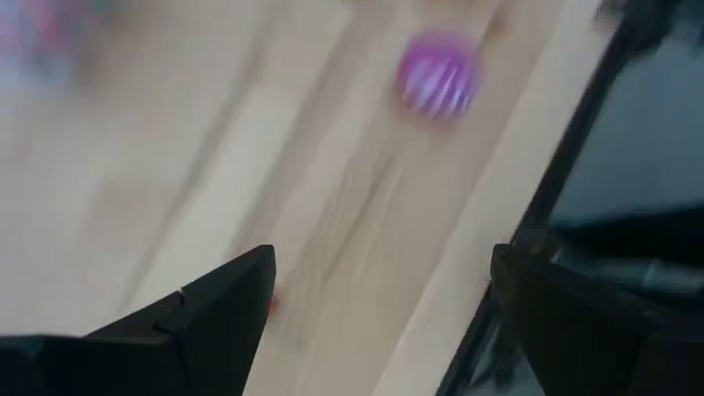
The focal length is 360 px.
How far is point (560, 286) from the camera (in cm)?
7.7
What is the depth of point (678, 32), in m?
0.280
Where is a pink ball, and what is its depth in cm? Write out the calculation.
Pixel: (438, 76)
Endpoints: (398, 75), (477, 75)
Size in pixels = 477 − 398 = 79 px
Physical size ≈ 5.0 cm
Depth = focal length × physical size ÷ size in pixels = 360 × 5.0 ÷ 79 = 22.8 cm
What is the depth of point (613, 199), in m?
0.278
